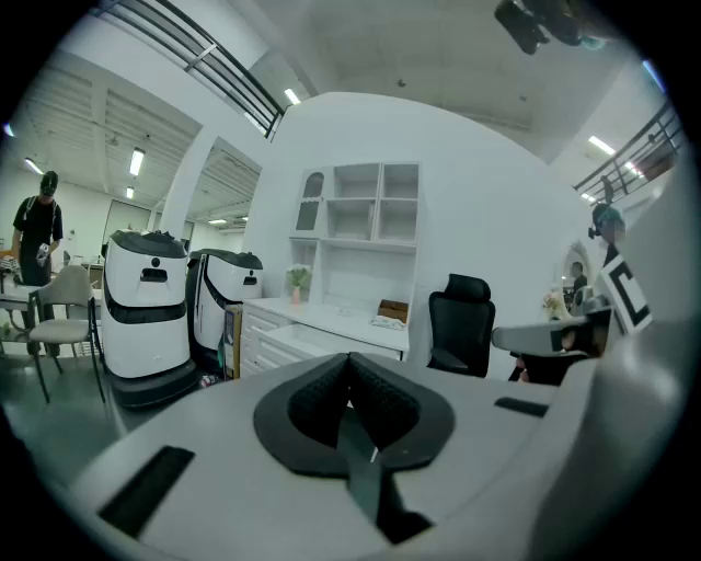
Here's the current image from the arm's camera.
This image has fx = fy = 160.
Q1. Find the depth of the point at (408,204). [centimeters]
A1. 105.9 cm.

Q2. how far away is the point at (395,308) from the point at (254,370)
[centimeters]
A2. Straight line: 100.9 cm.

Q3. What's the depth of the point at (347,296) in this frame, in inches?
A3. Close to 52.9 in.

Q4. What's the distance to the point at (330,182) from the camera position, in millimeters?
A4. Depth: 1201 mm.

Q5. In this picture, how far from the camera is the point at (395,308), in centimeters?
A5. Roughly 106.2 cm.

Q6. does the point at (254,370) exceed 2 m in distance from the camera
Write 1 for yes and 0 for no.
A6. 0

